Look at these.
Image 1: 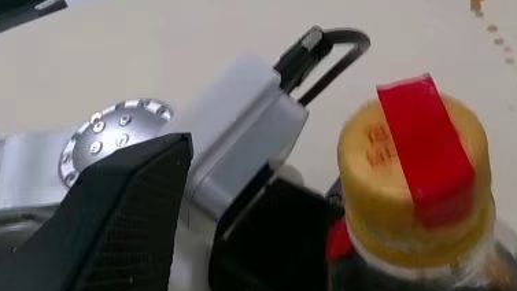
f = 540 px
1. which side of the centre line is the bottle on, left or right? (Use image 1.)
right
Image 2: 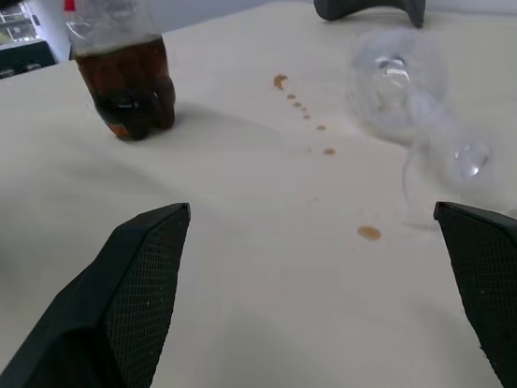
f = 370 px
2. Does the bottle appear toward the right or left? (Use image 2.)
left
